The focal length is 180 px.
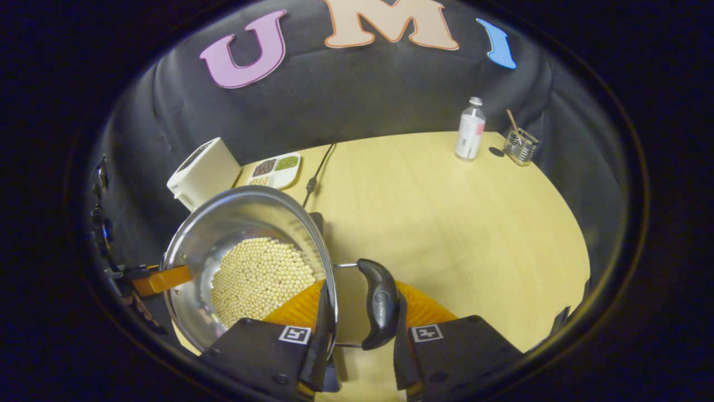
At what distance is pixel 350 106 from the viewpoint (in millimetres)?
416

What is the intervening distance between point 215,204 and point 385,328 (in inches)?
9.48

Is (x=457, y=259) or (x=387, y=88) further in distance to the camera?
(x=387, y=88)

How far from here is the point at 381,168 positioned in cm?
41.0

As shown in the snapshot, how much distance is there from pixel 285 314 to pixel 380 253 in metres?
0.215

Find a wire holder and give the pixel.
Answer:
[520, 146]

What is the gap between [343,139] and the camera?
1.667 feet

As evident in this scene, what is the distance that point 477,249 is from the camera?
9.72 inches

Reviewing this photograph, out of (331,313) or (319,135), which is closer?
(331,313)

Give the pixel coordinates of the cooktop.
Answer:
(318, 220)

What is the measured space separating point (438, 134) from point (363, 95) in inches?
10.74

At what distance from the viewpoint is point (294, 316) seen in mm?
74

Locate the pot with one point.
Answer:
(234, 223)

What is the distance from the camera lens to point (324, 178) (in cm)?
41.5

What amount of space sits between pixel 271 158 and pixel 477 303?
63.3 centimetres

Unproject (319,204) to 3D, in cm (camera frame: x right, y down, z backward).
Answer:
(-7.9, -0.1, -36.2)

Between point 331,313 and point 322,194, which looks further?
point 322,194

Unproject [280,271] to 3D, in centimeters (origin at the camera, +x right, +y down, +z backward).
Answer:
(-9.1, 8.9, -18.5)

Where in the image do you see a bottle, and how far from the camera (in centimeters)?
(469, 130), 32.3 centimeters

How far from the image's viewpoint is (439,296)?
0.690ft

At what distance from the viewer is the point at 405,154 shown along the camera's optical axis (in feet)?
1.431
